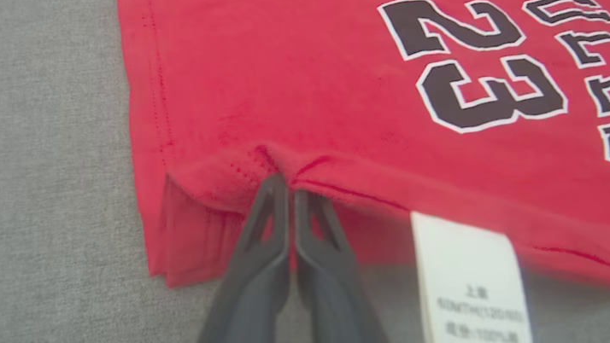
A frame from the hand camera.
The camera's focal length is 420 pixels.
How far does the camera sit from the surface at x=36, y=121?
0.184m.
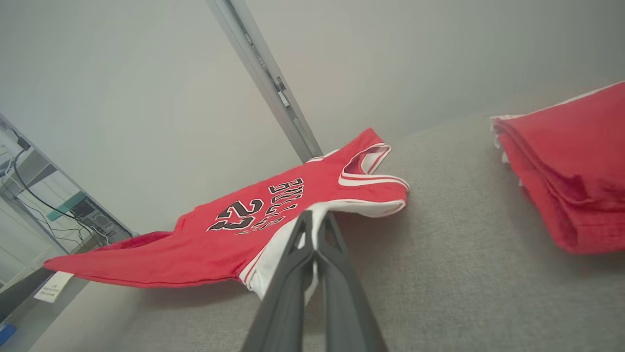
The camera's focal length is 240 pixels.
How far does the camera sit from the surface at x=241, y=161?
0.772m.
